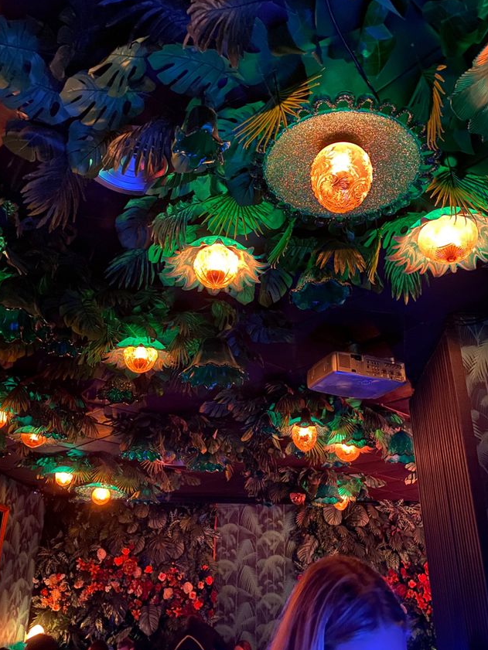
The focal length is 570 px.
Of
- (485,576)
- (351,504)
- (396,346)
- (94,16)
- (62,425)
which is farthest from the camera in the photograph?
(351,504)

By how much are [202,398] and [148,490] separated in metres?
2.87

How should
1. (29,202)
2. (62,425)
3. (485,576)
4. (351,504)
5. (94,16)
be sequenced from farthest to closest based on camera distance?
1. (351,504)
2. (62,425)
3. (485,576)
4. (29,202)
5. (94,16)

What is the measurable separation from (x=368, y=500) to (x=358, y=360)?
718cm

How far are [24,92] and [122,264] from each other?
3.85 feet

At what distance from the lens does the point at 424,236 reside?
2427 mm

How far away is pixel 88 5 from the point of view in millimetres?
1891

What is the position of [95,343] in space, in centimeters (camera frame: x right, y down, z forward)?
(-99, 12, 380)

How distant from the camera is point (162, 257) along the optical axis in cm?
302

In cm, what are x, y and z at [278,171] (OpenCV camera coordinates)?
(13, -59, 221)

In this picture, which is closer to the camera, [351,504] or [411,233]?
[411,233]

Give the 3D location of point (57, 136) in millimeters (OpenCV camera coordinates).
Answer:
(-730, -739, 2227)

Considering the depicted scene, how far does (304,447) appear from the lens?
5208mm

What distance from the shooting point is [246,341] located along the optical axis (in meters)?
3.94

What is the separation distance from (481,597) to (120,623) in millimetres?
8065

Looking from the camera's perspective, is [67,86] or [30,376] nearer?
[67,86]

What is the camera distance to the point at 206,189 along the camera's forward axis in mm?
2478

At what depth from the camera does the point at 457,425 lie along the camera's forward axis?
3703 millimetres

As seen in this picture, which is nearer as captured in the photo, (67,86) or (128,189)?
(67,86)

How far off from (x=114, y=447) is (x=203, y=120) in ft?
19.4

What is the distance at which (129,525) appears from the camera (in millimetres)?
10325

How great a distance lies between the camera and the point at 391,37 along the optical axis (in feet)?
5.91

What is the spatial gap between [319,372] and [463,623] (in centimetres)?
178
